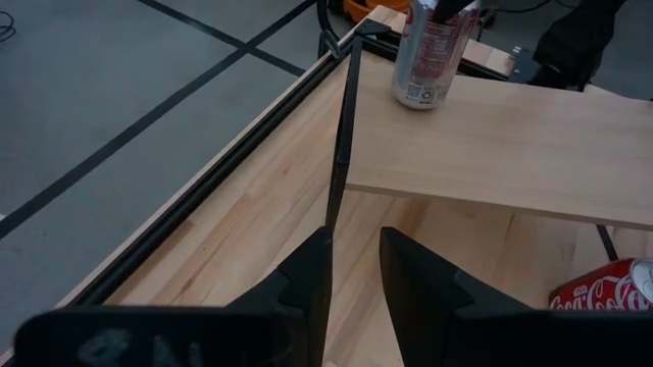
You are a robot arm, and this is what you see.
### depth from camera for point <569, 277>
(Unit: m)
0.439 m

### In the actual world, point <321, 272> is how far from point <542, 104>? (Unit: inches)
17.5 in

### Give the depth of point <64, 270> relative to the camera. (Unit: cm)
121.9 cm

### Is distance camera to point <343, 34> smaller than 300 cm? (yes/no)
Yes

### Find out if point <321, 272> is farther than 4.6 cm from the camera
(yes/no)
Yes

